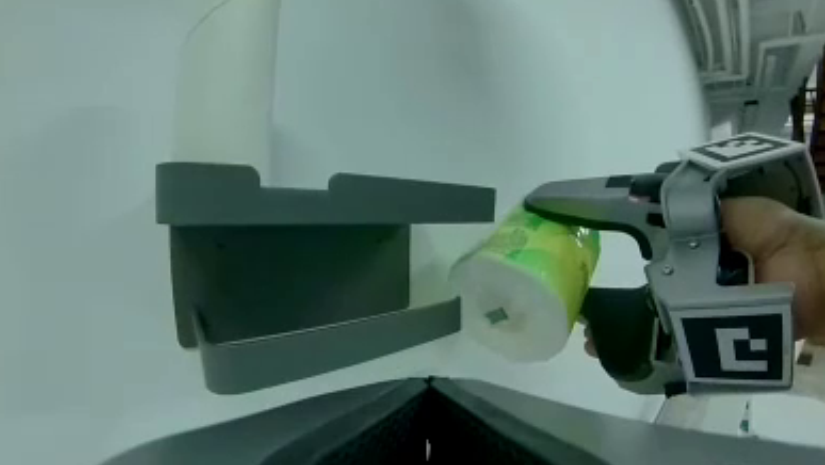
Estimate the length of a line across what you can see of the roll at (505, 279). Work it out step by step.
True size ≈ 8.8 cm
Endpoints: (455, 263), (581, 305)
Apparent size = √((581 − 455)² + (305 − 263)²) = 133 px
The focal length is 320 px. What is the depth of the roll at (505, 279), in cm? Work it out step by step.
Depth = focal length × true size / apparent size = 320 × 8.8 / 133 = 21.2 cm
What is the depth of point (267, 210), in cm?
10.2
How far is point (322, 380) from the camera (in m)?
0.210
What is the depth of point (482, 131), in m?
0.303
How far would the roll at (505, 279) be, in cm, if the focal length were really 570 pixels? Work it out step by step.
Depth = focal length × true size / apparent size = 570 × 8.8 / 133 = 37.7 cm
